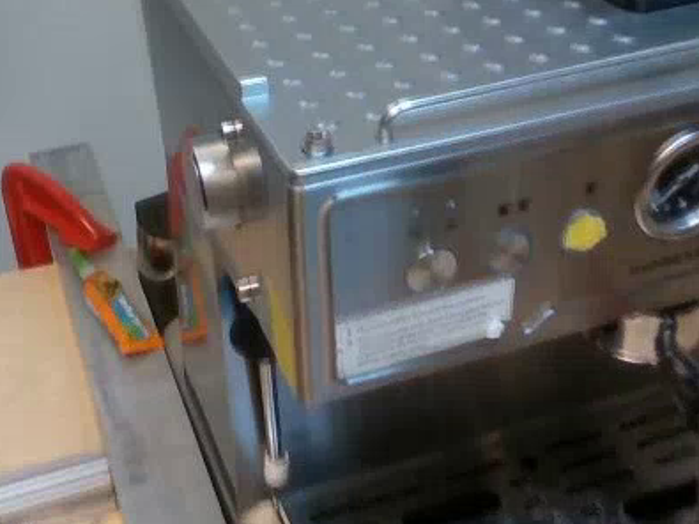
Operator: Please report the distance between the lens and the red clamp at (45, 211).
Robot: Roughly 78.0 centimeters.
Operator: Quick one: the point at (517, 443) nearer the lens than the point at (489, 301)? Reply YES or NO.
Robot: NO.
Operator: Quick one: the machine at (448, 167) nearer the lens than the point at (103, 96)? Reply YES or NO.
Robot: YES.
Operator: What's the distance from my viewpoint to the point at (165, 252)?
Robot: Roughly 73.8 centimeters.
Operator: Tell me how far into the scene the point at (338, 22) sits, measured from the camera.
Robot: Roughly 41.9 centimeters.
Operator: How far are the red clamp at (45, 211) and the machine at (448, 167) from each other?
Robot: Roughly 50.2 centimeters.
